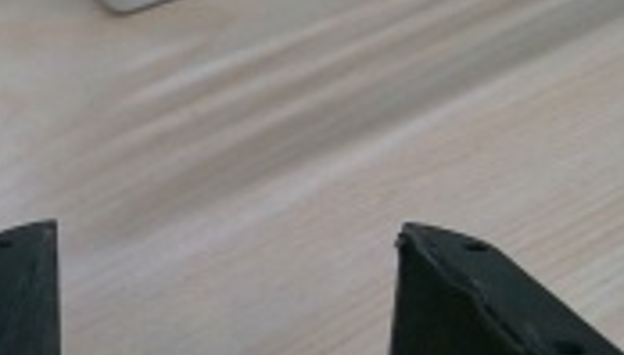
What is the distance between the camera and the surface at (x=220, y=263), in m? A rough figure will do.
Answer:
approximately 0.16 metres
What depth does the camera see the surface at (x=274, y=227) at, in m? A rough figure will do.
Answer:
approximately 0.17 metres
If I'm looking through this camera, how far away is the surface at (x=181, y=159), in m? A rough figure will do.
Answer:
approximately 0.17 metres
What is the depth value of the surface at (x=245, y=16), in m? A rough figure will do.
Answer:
approximately 0.20 metres
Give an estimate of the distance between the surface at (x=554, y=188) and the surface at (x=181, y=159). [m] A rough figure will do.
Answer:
approximately 0.09 metres
